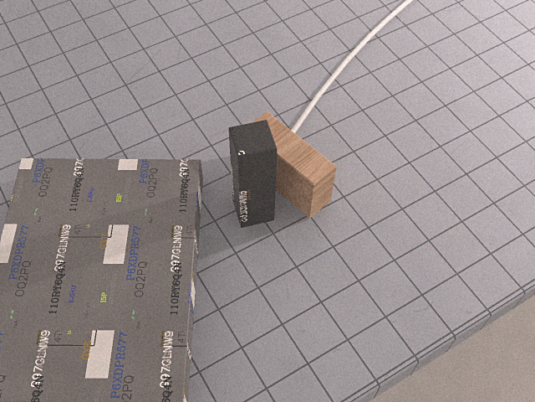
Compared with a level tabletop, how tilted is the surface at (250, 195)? Approx. 90 degrees
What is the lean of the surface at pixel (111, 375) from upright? Approx. 90 degrees
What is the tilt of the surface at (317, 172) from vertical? Approx. 90 degrees
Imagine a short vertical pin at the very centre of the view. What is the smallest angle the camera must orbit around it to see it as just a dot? Approx. 33 degrees
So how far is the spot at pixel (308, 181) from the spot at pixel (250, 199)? Approx. 1.7 in
